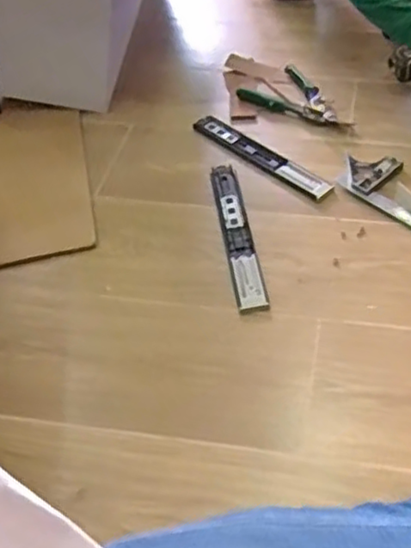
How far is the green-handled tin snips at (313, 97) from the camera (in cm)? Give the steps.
Edges: (236, 89), (353, 123)
True size ~ 23.0 cm
Size in pixels = sqrt((353 - 236)**2 + (123 - 89)**2) = 122 px
Focal length ~ 660 px
Depth = focal length * true size / size in pixels = 660 * 23.0 / 122 = 124.4 cm
